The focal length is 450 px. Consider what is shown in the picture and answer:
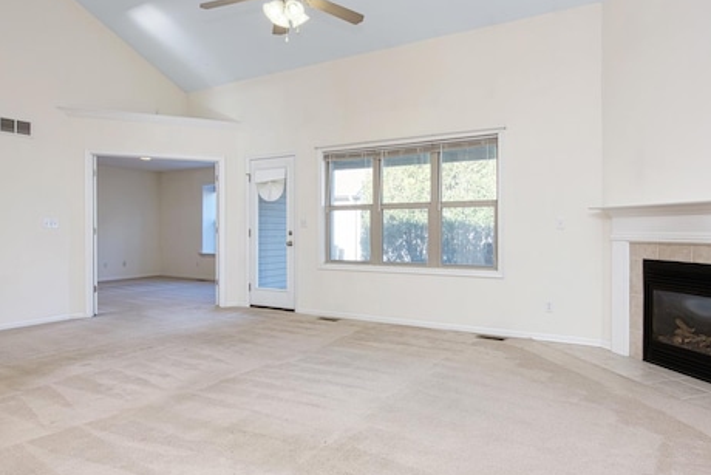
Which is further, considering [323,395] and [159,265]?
[159,265]

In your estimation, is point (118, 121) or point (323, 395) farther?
point (118, 121)

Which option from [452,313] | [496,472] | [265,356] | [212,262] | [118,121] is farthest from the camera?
[212,262]

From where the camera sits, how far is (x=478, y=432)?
254 centimetres

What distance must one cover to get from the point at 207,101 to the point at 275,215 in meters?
2.30

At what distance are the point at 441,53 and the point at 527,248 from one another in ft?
8.11

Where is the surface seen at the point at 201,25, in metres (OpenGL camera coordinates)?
(-1.98, 2.76, -6.10)

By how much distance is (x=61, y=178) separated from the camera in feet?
20.2

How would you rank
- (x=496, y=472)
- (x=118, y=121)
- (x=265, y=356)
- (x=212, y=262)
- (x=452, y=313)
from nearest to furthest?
(x=496, y=472) → (x=265, y=356) → (x=452, y=313) → (x=118, y=121) → (x=212, y=262)

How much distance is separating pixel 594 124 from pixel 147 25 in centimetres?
586

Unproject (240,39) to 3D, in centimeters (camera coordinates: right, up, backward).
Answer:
(-150, 261, -613)

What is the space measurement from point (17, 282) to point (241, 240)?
8.83ft

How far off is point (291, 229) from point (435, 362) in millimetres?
3285

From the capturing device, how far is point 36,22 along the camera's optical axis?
597 centimetres

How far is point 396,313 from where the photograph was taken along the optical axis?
5610 mm

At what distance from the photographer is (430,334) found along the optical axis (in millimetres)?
4979

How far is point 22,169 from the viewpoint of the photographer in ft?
19.2

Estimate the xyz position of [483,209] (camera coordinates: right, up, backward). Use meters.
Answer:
(1.48, 0.32, -5.06)

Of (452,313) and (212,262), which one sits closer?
(452,313)

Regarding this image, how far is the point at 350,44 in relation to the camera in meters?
5.66

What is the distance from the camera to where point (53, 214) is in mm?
6102

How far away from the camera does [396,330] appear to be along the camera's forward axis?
5250 mm

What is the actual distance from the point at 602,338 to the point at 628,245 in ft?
3.25
